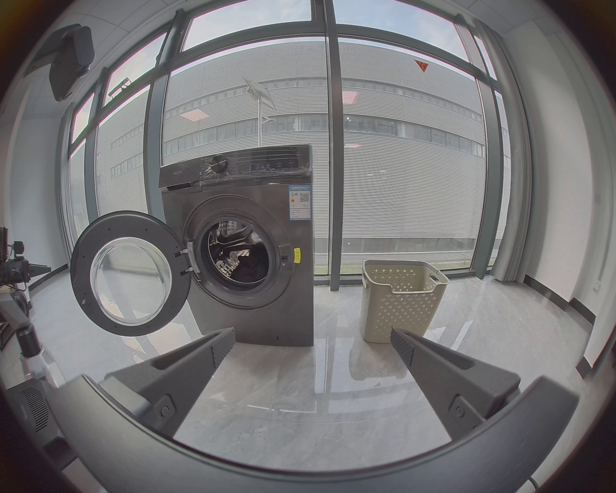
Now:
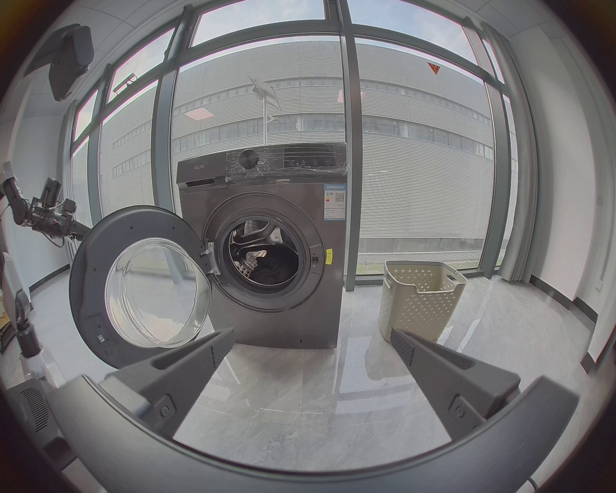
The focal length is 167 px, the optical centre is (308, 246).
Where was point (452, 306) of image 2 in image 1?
[432, 306]
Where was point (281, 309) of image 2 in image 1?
[257, 306]
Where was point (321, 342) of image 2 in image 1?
[297, 340]
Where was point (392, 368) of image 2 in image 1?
[368, 368]
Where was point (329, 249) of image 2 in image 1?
[297, 249]
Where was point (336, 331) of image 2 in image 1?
[311, 329]
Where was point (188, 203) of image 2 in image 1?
[169, 205]
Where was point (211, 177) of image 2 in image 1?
[188, 182]
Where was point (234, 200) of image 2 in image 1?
[208, 202]
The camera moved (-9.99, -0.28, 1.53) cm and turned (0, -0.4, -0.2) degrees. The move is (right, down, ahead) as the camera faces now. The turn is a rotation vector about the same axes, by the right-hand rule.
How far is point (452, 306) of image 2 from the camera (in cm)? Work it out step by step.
Same point in image 1: (432, 306)
Lens distortion: too large to triangulate
Depth ≈ 58.4 cm
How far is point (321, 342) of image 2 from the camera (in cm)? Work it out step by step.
Same point in image 1: (297, 340)
Lens distortion: too large to triangulate
Depth ≈ 66.9 cm
